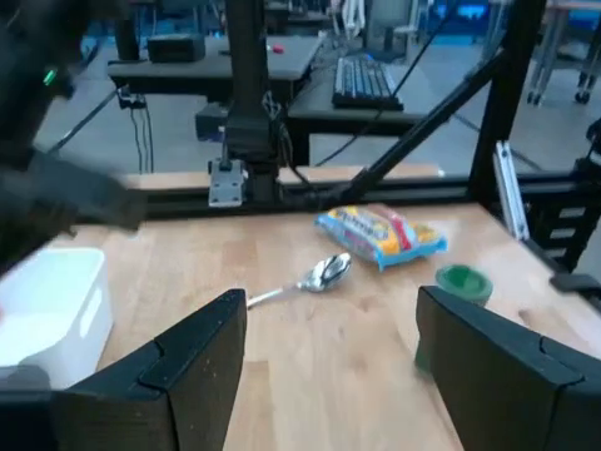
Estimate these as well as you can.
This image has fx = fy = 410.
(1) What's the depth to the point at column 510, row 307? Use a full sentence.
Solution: The range from the camera to the point at column 510, row 307 is 46.3 centimetres.
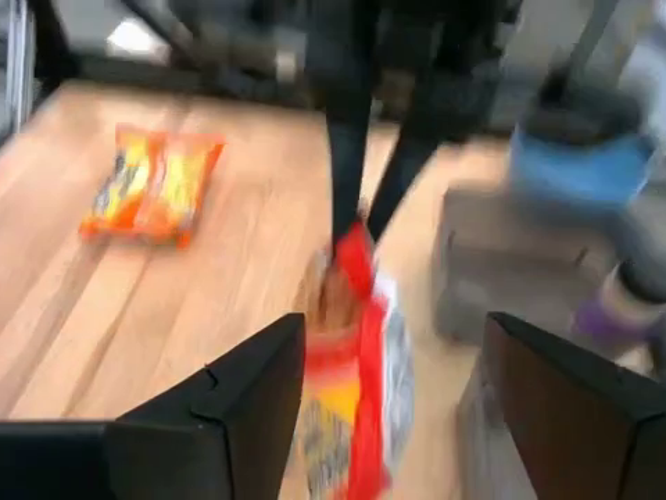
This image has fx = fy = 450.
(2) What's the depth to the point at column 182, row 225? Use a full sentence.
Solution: The range from the camera to the point at column 182, row 225 is 44.6 centimetres.
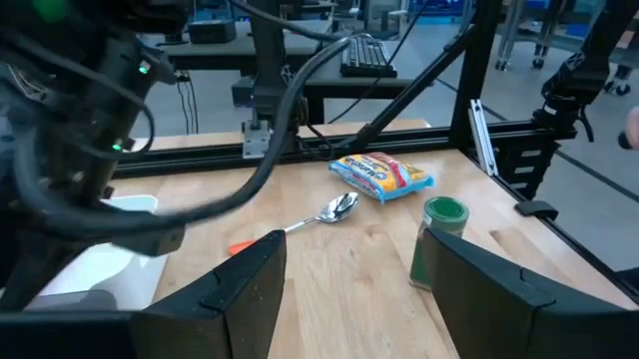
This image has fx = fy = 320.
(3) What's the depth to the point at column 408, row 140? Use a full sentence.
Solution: The range from the camera to the point at column 408, row 140 is 68.0 centimetres.
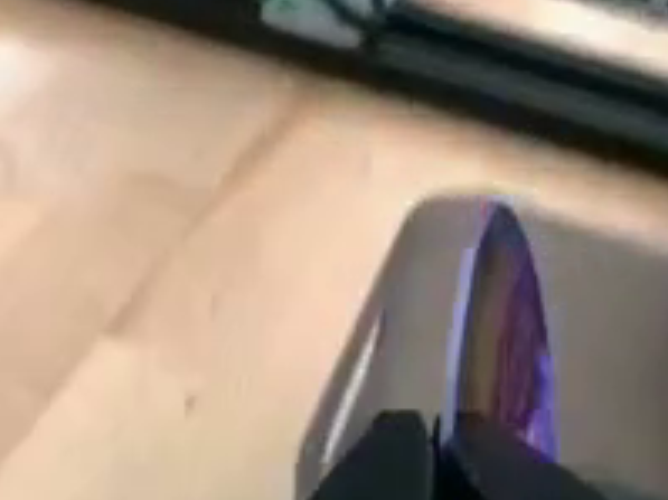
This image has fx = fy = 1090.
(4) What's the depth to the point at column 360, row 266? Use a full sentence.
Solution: The range from the camera to the point at column 360, row 266 is 40.1 centimetres.
